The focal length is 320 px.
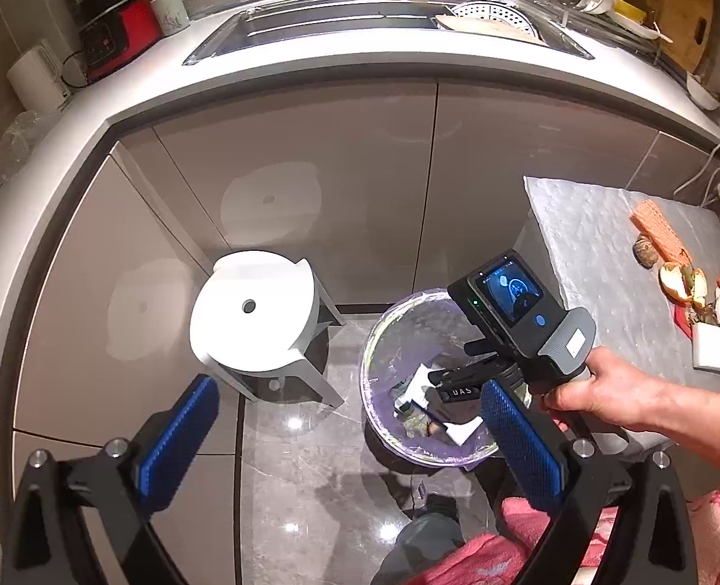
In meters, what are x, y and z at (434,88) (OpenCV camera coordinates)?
(0.106, -0.282, 0.375)

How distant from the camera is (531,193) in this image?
0.40m

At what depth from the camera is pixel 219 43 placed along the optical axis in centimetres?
48.5

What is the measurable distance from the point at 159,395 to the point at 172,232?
1.132ft

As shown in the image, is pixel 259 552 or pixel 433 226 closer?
pixel 433 226

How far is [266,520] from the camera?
31.95 inches

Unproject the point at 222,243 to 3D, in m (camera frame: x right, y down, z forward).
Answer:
(-0.322, -0.115, 0.707)

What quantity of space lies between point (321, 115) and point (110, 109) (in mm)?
378

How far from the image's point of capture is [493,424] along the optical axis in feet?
0.32

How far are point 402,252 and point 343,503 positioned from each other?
29.90 inches

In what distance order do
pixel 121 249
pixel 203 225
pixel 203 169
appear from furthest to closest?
pixel 203 225 → pixel 203 169 → pixel 121 249

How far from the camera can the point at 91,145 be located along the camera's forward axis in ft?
1.08

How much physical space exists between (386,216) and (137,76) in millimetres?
615

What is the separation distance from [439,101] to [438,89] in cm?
2.0

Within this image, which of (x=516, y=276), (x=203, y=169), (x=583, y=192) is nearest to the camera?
(x=516, y=276)

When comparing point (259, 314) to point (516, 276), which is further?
point (259, 314)

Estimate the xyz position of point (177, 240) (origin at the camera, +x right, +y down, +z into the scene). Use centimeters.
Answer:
(-40.1, -11.5, 62.6)

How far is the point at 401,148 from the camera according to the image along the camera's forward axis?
1.569 feet

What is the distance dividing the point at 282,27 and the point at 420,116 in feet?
1.78

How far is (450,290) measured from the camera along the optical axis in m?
0.27

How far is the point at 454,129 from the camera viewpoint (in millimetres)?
438

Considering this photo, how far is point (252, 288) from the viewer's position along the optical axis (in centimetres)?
68.3

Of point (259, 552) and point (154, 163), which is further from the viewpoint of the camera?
point (259, 552)
